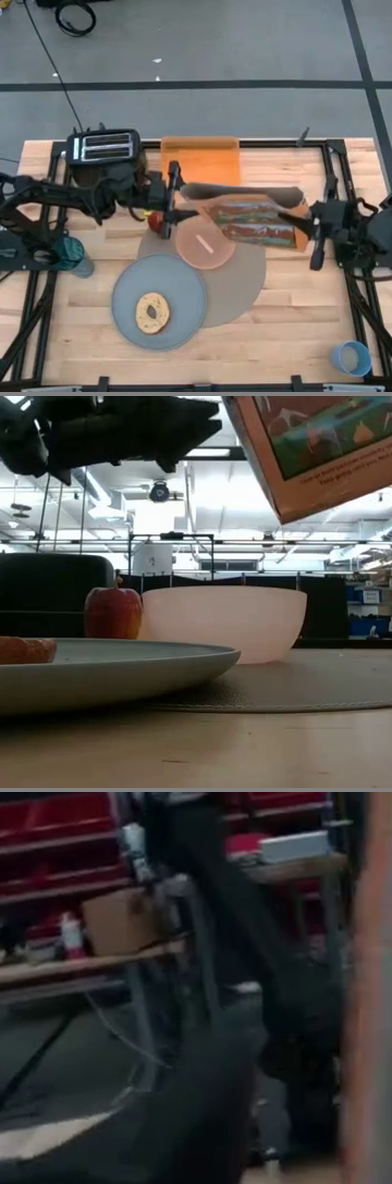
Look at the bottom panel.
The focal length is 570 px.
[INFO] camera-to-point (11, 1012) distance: 4.43 m
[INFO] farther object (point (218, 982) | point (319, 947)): point (319, 947)
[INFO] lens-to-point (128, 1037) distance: 3.61 m
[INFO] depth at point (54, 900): 3.77 m
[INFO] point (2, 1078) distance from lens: 3.37 m
